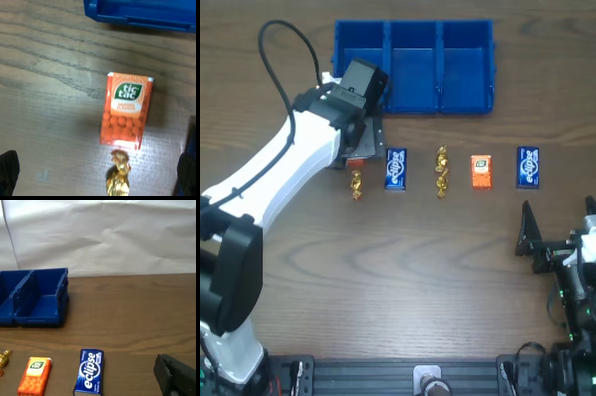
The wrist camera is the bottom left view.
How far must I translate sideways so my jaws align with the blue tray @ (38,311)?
left by 9.3 centimeters
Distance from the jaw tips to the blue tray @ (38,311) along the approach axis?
30.8 centimeters
